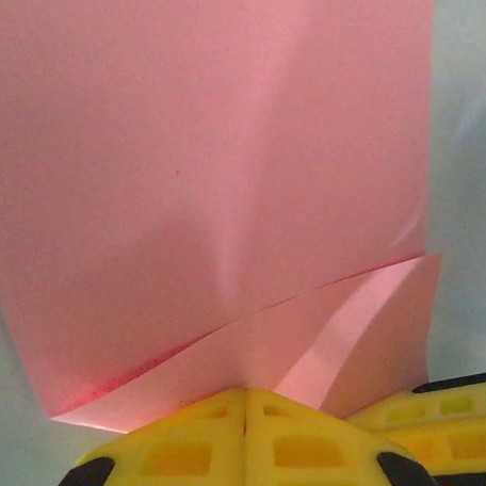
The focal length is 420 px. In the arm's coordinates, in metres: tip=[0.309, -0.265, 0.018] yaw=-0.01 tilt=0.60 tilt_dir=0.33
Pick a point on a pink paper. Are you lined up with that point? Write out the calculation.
Pink paper: at (169, 167)
Going straight down, the gripper lands at: (243, 409)
Error right in the image ~ -0.016 m
Error up in the image ~ 0.054 m
Image right, in the arm's axes = (cos(yaw), sin(yaw)) = (cos(-0.01), sin(-0.01)) = (1.000, -0.010)
Image up, in the arm's axes = (-sin(yaw), cos(yaw)) = (0.010, 1.000)
Move = error right * image right + error up * image up = -0.016 * (1.000, -0.010) + 0.054 * (0.010, 1.000) = (-0.015, 0.054) m
Goal = tip + move = (0.309, -0.265) + (-0.015, 0.054) = (0.294, -0.211) m
Distance to move = sqrt((-0.015)**2 + 0.054**2) = 0.056 m
Lined up (within 0.02 m)? 0.056 >= 0.02, so no
